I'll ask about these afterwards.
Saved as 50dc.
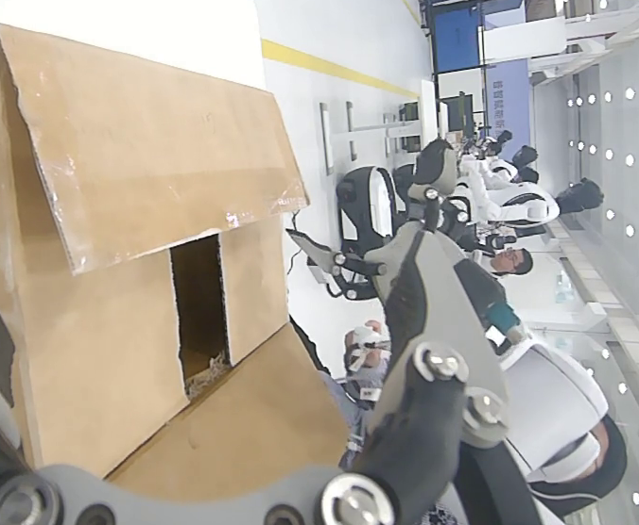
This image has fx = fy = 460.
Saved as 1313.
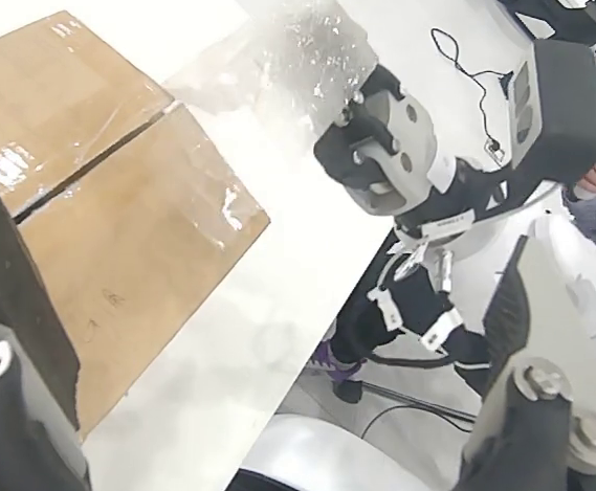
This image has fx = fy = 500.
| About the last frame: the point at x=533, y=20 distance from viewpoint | 2.97 meters |
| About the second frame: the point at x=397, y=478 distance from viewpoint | 0.93 meters |
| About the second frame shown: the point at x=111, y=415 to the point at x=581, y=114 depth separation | 0.23 meters |
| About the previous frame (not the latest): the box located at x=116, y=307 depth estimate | 0.24 meters |
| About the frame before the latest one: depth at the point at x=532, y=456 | 0.41 meters |
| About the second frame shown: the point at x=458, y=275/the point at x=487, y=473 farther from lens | The point at x=458, y=275 |
